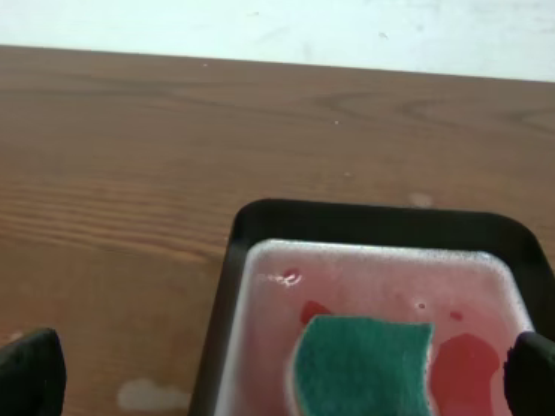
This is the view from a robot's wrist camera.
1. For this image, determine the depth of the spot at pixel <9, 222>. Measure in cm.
36.5 centimetres
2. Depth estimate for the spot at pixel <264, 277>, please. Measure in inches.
12.2 inches
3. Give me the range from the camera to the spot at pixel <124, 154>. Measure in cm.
43.8 centimetres
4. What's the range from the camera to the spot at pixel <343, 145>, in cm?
45.3 centimetres
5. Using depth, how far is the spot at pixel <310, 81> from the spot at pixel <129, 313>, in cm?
36.1 centimetres
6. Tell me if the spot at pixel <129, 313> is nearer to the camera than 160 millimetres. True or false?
false
